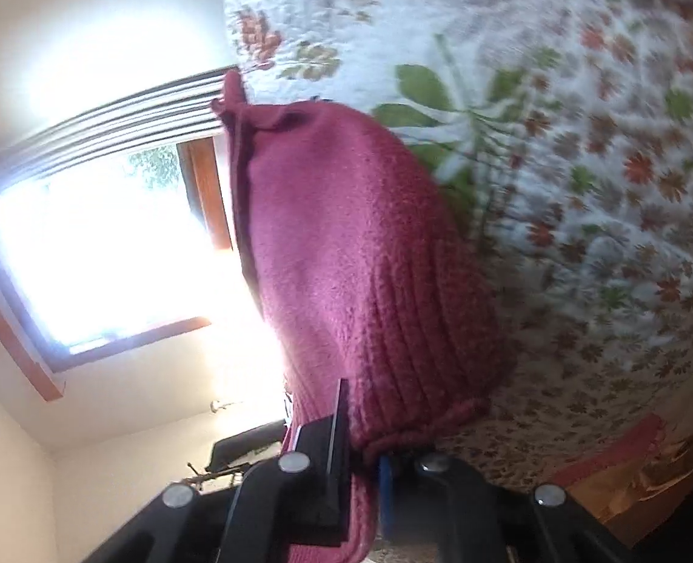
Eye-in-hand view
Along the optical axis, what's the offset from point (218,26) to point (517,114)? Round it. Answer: -1.4 m
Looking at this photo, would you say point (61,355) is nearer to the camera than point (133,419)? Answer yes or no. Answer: yes
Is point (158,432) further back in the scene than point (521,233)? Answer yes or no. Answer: yes
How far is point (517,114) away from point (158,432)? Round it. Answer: 3.5 m
